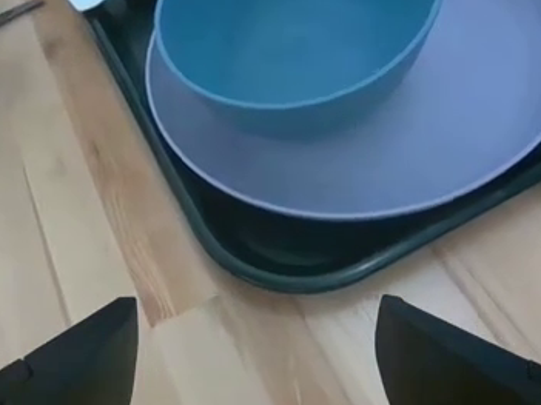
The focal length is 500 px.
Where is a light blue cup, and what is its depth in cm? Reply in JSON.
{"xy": [293, 26], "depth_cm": 32.6}
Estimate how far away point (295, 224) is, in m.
0.285
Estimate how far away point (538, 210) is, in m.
0.262
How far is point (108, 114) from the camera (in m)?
0.363
